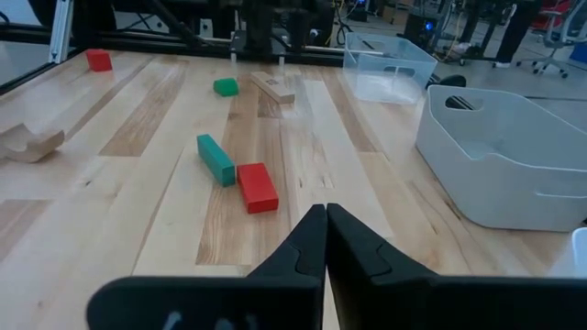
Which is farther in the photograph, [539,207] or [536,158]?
[536,158]

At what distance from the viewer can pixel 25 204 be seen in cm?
26.1

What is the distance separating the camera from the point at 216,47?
2.166 feet

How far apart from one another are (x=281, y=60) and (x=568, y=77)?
237.94 inches

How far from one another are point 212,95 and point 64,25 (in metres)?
0.339

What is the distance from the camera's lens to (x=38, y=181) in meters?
0.287

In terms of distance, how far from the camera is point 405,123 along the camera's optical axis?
0.489 m

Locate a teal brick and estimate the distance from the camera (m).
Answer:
(215, 158), 0.313 m

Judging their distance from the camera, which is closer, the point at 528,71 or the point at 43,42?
the point at 43,42

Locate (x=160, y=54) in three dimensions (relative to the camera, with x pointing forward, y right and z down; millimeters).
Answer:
(651, -305, -248)

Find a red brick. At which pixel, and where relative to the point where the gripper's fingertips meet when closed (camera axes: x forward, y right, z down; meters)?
[257,186], offset (0.187, -0.050, 0.002)

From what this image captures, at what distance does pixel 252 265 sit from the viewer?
9.30 inches

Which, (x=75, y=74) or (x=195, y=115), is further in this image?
(x=75, y=74)

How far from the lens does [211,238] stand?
25.4 cm

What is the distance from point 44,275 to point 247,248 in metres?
0.146

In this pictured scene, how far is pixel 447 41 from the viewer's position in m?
5.096

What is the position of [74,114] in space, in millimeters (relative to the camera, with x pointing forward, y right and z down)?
(397, -304, -71)

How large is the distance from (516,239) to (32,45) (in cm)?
89.8

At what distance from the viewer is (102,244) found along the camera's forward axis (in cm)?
23.7
